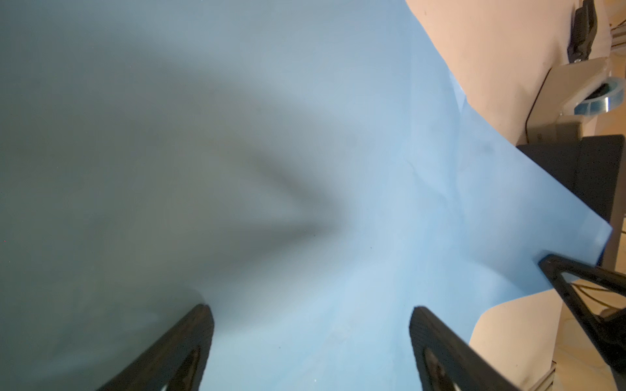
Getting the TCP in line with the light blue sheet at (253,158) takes 3 centimetres to the left and 6 centimetres up.
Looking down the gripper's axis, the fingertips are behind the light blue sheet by 4 centimetres.
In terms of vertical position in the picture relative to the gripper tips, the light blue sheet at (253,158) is further up.
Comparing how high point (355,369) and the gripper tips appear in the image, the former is lower.
